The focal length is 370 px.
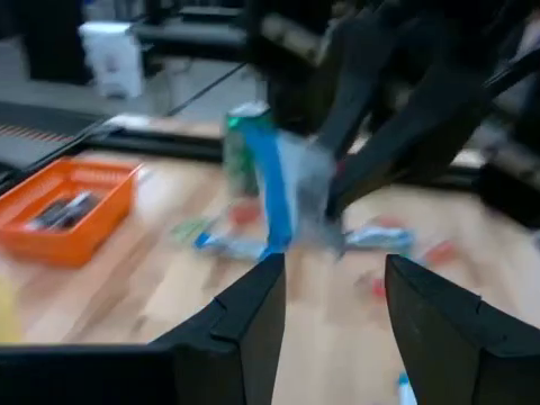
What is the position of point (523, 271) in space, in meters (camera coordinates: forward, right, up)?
(0.408, 0.305, -0.083)

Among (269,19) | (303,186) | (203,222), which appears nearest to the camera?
(303,186)

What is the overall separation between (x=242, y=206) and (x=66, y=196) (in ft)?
0.76

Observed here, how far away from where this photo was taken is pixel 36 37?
364.8 cm

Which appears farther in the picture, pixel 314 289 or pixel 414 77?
pixel 314 289

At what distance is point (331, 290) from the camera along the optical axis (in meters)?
0.38

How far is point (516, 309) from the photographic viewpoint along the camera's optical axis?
358mm

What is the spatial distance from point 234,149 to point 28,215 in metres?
0.26

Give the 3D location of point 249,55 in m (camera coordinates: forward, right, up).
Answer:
(0.203, -0.011, 0.081)

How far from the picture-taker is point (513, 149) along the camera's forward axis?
0.15 m

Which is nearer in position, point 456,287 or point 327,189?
point 456,287

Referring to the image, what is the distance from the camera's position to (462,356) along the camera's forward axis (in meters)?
0.06

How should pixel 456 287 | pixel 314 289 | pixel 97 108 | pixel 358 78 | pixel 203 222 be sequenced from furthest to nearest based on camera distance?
pixel 97 108 → pixel 203 222 → pixel 314 289 → pixel 358 78 → pixel 456 287

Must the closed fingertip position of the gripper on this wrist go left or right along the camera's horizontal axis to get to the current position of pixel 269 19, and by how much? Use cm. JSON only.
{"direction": "left", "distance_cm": 2.0}

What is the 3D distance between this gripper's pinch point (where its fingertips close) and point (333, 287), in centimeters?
29.3

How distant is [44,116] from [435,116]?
360.0cm

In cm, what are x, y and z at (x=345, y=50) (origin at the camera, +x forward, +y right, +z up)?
(15.5, 3.3, 6.6)

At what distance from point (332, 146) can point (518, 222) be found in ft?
0.35

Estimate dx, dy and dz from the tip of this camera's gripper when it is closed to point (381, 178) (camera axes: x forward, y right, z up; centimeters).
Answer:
(3.5, 2.5, 3.0)

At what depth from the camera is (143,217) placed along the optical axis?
0.49m

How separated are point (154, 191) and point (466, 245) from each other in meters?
0.44

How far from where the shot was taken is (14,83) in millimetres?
3790

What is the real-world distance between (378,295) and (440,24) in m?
0.29

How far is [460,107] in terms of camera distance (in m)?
0.14

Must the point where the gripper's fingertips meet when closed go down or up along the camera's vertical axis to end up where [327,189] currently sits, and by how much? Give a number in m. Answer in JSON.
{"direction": "up", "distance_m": 0.025}

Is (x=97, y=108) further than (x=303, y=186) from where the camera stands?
Yes

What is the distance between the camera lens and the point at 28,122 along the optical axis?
9.931 ft
